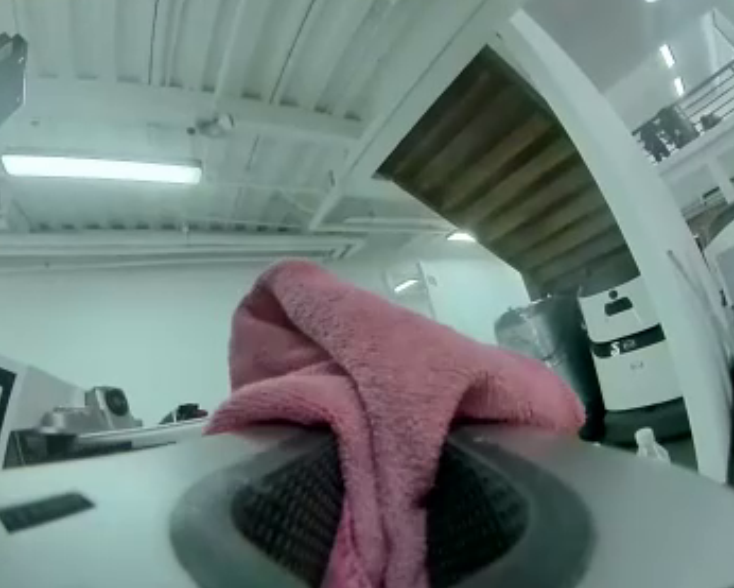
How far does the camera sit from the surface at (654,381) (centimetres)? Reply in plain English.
Seen from the camera, the surface at (654,381) lies at a depth of 141.9 cm.
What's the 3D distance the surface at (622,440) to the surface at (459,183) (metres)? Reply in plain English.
Between the surface at (622,440) and the surface at (459,183), the distance is 2.227 m.
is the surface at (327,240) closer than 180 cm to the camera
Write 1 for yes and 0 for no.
0
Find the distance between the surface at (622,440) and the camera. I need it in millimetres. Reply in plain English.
From the viewpoint of this photo, the surface at (622,440) is 1546 mm away.
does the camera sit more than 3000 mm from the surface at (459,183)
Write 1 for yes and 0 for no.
0
